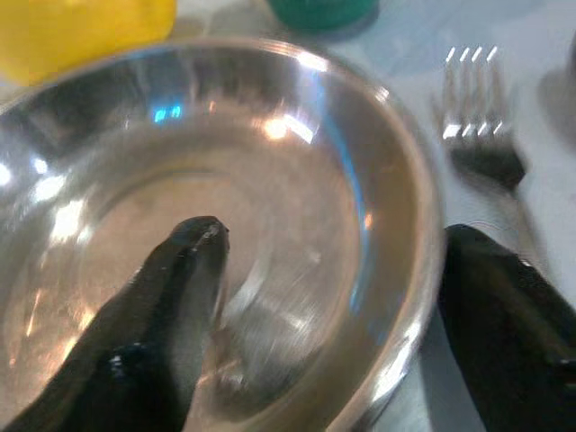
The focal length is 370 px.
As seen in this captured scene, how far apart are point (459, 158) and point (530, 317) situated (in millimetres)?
73

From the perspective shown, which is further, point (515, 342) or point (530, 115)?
point (530, 115)

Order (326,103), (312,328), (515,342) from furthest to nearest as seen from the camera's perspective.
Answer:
(326,103)
(312,328)
(515,342)

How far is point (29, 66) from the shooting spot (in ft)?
0.478

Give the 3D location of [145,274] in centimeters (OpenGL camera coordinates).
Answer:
(-2.8, -1.2, -7.0)

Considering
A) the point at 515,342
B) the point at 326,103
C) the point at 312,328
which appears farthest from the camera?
the point at 326,103

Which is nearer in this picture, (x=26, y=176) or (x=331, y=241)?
(x=331, y=241)

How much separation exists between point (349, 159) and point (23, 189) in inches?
4.93

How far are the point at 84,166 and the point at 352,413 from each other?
0.443ft

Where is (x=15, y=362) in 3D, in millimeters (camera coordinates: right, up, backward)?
(-86, -48, -114)

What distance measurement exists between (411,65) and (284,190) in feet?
0.288

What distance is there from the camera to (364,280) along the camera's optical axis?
105 millimetres

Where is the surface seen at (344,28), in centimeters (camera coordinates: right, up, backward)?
(2.7, 9.1, -18.0)

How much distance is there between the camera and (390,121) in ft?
0.350

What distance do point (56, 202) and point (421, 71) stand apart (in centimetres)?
16.2

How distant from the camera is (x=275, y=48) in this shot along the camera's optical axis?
0.132m

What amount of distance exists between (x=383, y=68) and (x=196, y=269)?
0.436 ft

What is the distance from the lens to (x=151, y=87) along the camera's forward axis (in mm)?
147

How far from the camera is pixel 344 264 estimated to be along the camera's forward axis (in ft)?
0.367

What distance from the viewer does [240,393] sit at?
0.319ft

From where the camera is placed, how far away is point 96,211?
0.142 metres

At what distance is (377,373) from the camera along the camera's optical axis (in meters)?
0.072

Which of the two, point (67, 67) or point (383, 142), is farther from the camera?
point (67, 67)
